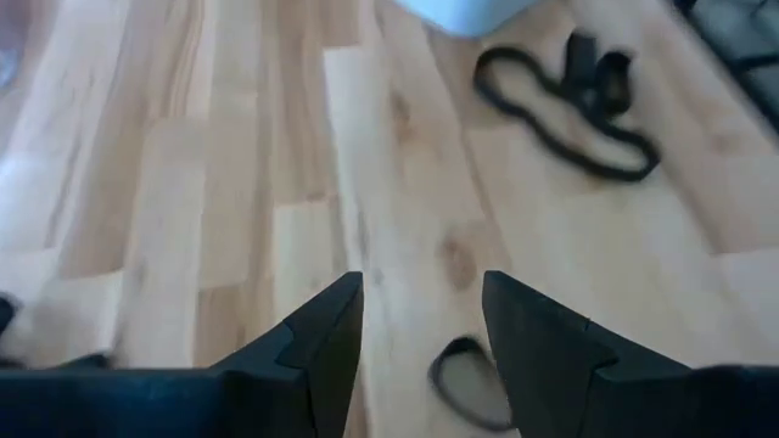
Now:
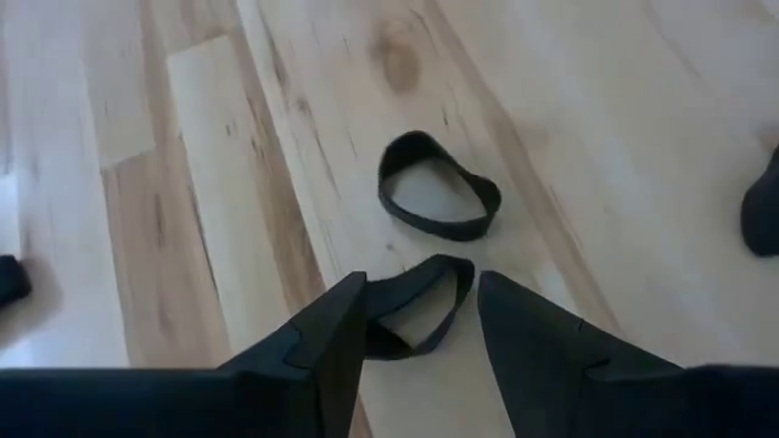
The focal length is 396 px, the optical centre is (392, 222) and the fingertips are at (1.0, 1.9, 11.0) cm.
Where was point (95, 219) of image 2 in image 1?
[182, 335]
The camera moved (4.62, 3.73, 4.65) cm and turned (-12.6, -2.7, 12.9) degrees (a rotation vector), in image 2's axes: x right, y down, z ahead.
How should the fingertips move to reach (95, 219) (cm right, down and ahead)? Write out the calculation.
Match in image 1: (182, 335)
Lens distortion: small
With the camera's turn undone = (182, 335) rotated by (12.6, 2.7, -12.9) degrees = (233, 283)
Shift in x = 233 - 95 = 138 px
Pixels from centre = 233 - 392 = -159 px
Depth = (focal length * move right - pixels from centre * move ahead) / shift = (396 * 4.62 - (-159) * 4.65) / 138 = (1829.52 - (-739.35)) / 138 = 2568.87 / 138 = 18.6 cm
Right of the camera ≈ -14.1 cm
Down from the camera ≈ -0.1 cm
From the fingertips = (right, down, depth) - fingertips = (-14.1, -0.1, 18.6) - (1.0, 1.9, 11.0) = (-15.1, -2.0, 7.6) cm
Would closing now pinch that exact spot? no
